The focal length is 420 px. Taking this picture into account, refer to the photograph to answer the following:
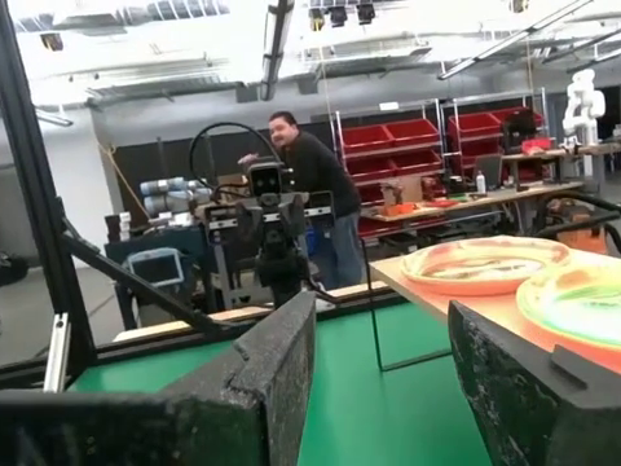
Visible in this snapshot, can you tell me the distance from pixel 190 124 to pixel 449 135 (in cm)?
274.6

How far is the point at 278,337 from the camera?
79 mm

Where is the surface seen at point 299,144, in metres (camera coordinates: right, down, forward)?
(-0.064, -0.554, 2.637)

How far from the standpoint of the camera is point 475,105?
4510 mm

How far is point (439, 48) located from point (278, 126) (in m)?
2.901

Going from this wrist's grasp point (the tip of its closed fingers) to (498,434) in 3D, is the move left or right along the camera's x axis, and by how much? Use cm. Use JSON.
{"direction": "right", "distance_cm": 1.8}

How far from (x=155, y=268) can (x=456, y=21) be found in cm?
388.1

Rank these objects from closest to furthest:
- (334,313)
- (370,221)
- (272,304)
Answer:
(334,313) → (272,304) → (370,221)

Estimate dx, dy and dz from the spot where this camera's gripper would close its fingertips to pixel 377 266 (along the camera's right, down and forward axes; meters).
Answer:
(0.061, 0.020, 0.377)

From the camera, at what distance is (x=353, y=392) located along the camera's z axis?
19.22 inches

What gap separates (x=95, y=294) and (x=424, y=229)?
3142 mm

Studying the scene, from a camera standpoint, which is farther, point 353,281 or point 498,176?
point 498,176

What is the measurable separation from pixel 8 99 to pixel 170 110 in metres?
4.286

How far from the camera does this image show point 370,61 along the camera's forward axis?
4569mm

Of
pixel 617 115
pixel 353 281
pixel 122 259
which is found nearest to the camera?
pixel 122 259

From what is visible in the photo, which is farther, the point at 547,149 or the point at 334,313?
the point at 547,149

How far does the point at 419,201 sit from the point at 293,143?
1146mm

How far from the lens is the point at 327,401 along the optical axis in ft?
1.573

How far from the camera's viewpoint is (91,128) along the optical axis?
14.709ft

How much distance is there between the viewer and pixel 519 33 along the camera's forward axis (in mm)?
4366

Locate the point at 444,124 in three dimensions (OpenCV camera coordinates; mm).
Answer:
(1401, -1126, 4290)

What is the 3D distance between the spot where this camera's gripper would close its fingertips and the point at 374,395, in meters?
0.406

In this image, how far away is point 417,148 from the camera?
13.102 feet

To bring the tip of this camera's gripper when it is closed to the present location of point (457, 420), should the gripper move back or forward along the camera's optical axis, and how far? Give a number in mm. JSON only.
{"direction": "forward", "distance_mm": 296}

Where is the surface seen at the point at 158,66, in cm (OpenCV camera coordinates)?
(-155.0, -170.5, 438.2)

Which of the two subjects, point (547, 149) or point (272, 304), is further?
point (547, 149)

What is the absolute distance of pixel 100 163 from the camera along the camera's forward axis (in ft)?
14.594
